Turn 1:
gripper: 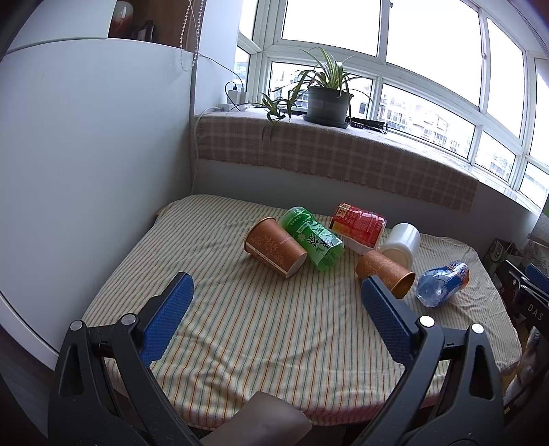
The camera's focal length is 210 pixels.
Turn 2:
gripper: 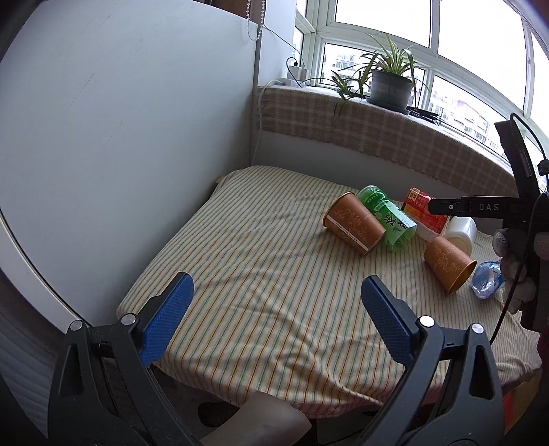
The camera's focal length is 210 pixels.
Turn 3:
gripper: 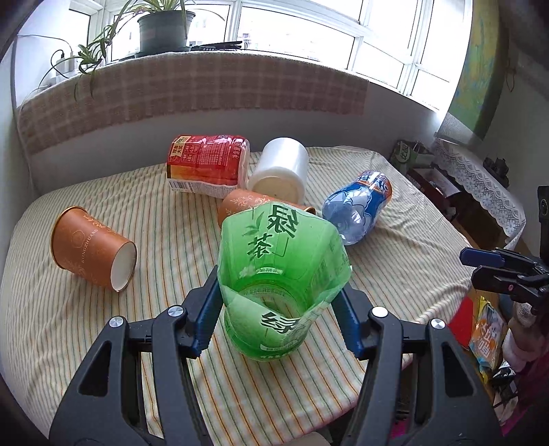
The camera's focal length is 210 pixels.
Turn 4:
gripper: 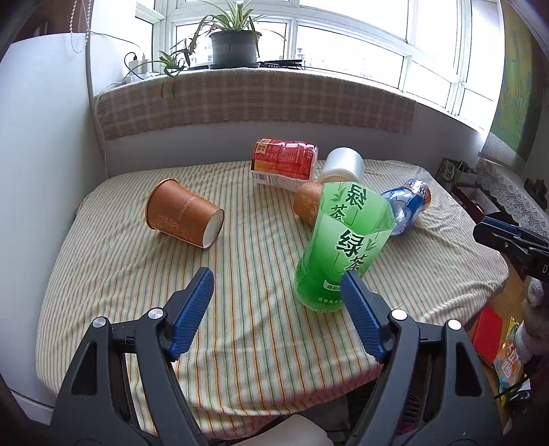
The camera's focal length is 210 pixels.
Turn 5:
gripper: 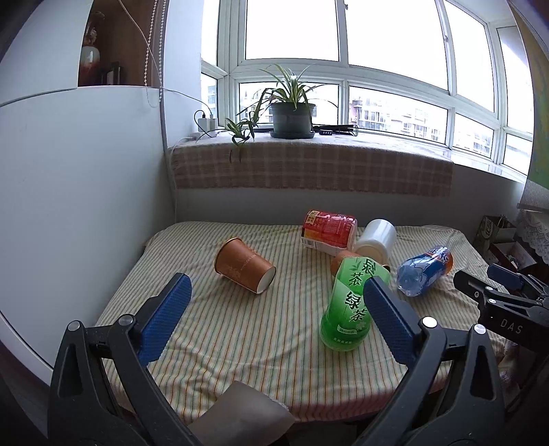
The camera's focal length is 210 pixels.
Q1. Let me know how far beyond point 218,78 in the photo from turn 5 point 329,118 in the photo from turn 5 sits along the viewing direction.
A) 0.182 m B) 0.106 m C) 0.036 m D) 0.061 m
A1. A

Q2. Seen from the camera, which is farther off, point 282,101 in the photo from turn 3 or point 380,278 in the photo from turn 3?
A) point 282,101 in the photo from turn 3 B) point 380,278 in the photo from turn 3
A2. A

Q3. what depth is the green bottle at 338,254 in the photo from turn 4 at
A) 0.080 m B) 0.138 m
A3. B

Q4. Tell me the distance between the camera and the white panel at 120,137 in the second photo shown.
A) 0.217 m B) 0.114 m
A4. A

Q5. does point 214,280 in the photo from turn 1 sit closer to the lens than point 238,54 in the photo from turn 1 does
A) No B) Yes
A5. B

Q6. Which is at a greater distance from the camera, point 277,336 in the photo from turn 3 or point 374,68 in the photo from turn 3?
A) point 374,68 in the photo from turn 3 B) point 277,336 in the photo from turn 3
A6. A

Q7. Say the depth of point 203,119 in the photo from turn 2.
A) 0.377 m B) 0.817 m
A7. A

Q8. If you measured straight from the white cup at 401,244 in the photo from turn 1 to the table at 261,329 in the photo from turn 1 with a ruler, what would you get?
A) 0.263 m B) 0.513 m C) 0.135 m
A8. A

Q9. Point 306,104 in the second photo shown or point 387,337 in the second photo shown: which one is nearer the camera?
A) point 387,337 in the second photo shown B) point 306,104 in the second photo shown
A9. A

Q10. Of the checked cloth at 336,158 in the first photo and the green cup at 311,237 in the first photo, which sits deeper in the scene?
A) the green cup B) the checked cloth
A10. B

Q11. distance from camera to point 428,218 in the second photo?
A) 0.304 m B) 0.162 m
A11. A

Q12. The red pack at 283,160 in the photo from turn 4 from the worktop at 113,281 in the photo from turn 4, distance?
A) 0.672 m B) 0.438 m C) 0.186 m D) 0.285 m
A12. D

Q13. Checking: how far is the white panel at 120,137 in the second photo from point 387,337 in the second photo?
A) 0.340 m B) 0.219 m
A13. A

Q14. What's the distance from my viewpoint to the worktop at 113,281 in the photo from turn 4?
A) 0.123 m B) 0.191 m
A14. B

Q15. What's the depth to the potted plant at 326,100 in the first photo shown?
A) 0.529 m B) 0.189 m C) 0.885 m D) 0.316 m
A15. A

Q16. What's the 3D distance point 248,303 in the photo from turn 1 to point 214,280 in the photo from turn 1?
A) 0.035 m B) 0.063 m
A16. B

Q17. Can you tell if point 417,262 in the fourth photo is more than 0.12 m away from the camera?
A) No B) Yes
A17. B

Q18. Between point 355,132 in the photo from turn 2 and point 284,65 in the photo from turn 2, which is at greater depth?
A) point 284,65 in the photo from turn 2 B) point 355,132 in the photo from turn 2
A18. A

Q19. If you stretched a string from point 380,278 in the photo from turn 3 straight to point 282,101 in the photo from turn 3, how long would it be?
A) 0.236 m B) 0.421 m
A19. B

